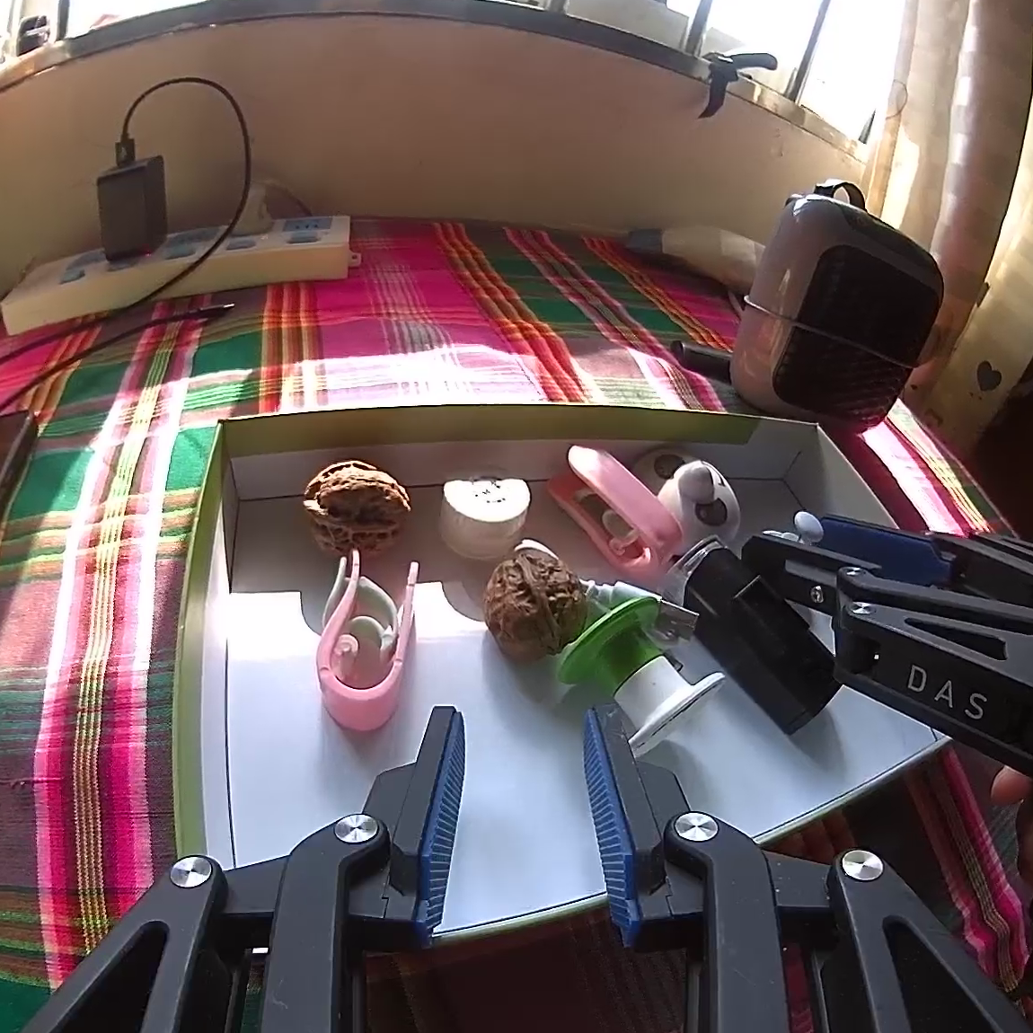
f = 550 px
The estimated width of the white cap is 2.6cm.
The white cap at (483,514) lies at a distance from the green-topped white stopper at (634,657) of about 6.2cm.
